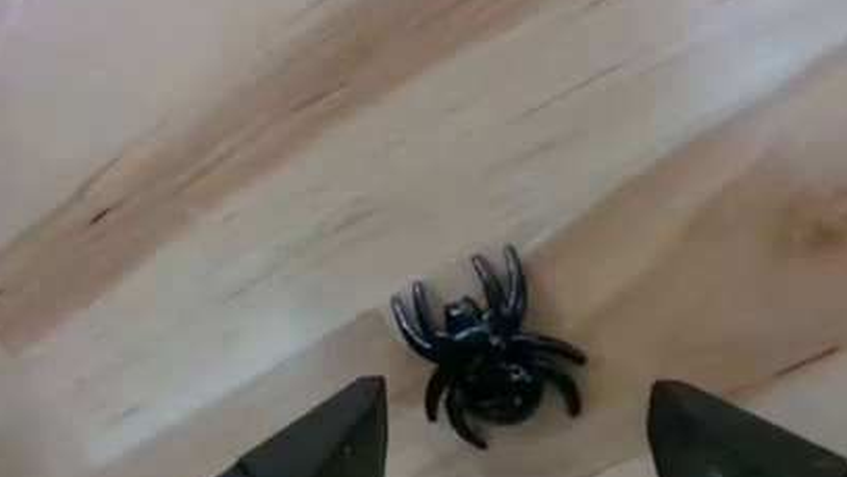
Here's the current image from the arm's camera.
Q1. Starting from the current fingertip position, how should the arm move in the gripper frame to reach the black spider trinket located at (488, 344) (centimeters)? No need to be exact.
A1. left 1 / up 1 / back 0

